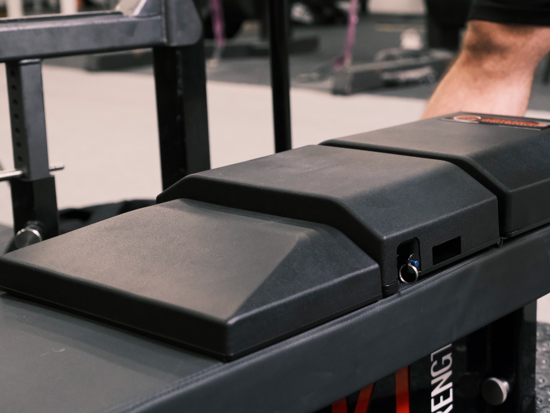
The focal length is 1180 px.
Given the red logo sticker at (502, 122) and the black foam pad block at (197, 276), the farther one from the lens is the red logo sticker.
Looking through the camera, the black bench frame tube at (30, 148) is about 55 inches away.
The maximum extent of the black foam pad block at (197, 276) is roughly 13 inches.
